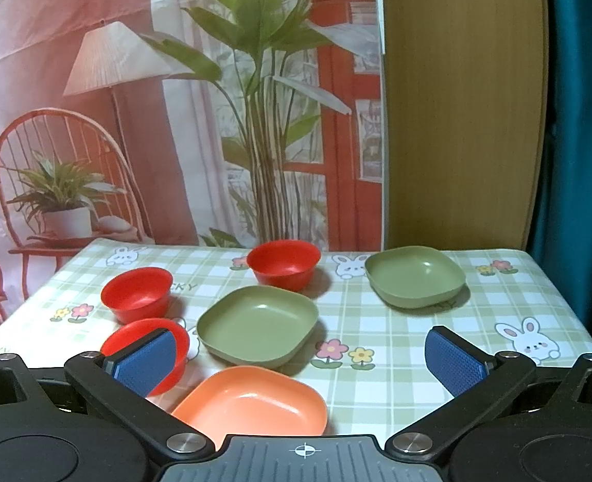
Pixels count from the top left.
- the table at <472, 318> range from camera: 500 mm
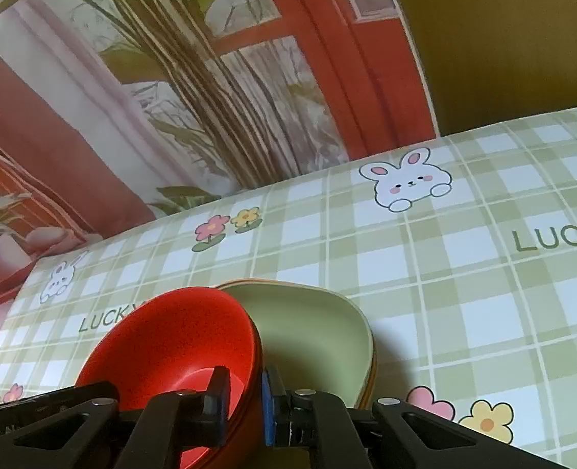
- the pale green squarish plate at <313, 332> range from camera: 227 mm
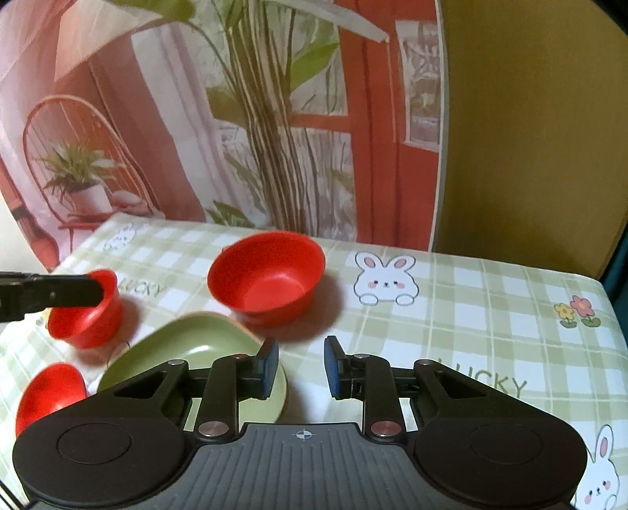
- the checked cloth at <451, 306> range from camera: 278 mm
